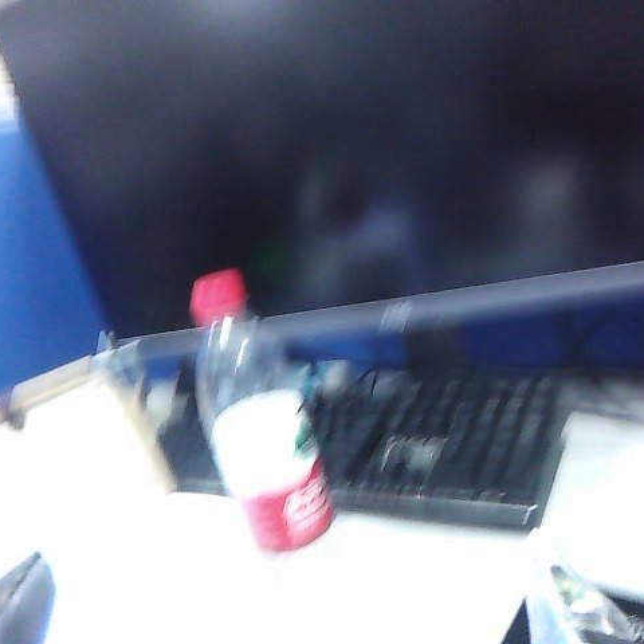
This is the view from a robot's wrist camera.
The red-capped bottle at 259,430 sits 30.0 cm from the gripper's fingertips.
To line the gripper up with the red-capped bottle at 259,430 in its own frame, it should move 5.0 cm to the left and 18.3 cm down.
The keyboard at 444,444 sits 39.7 cm from the gripper's fingertips.
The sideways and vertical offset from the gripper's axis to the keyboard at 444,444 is 8.1 cm to the right and 25.1 cm down.
